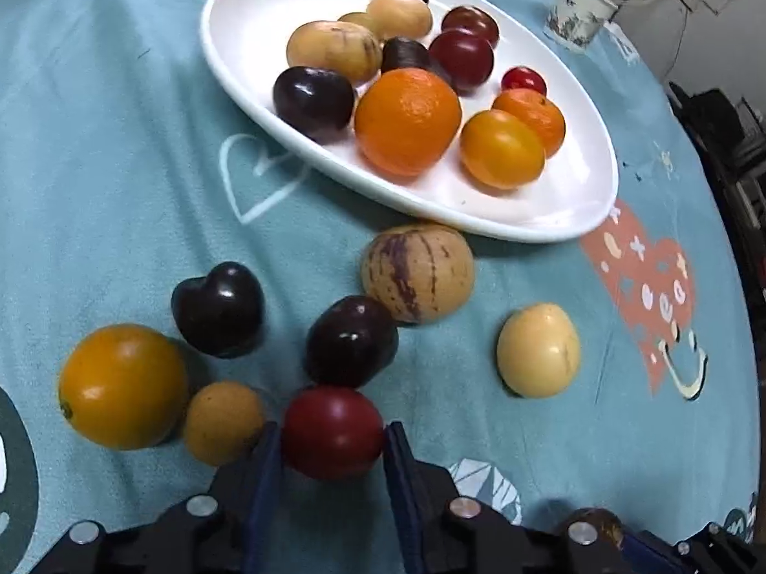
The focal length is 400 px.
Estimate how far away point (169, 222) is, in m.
0.141
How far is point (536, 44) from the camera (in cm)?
21.4
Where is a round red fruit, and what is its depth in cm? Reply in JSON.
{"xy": [333, 427], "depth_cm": 11.2}
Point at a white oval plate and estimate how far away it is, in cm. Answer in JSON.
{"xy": [254, 10], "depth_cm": 17.0}
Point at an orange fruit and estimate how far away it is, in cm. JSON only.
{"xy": [408, 115], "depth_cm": 13.1}
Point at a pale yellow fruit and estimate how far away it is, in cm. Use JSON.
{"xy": [538, 345], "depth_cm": 13.6}
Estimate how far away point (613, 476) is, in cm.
16.2
